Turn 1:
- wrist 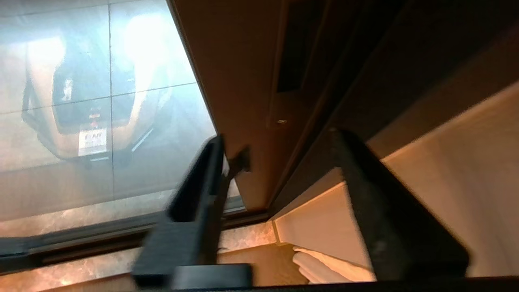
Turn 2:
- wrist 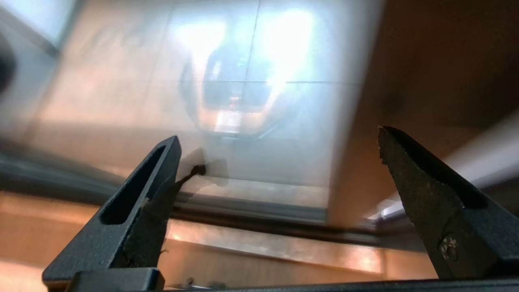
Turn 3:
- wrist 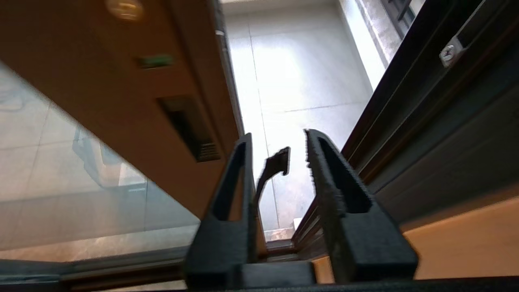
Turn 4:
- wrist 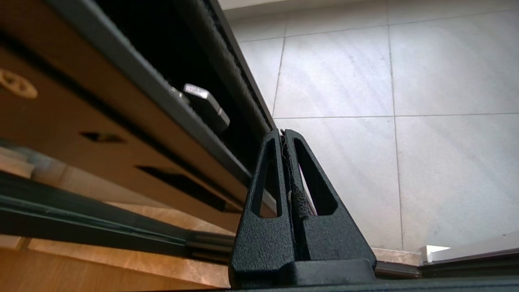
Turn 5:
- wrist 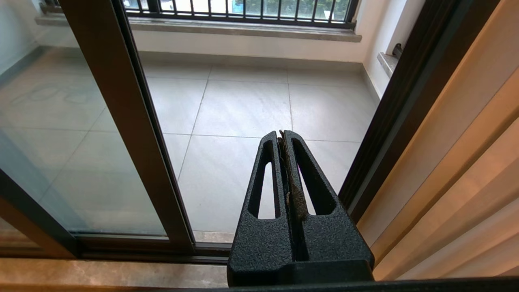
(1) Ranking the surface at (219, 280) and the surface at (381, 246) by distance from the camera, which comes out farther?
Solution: the surface at (219, 280)
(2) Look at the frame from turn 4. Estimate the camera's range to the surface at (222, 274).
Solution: 1.176 meters
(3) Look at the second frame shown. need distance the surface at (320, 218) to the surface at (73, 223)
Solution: 1.088 meters
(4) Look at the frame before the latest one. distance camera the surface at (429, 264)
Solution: 0.872 meters
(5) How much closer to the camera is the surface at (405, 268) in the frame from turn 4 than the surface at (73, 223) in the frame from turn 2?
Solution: 0.253 meters
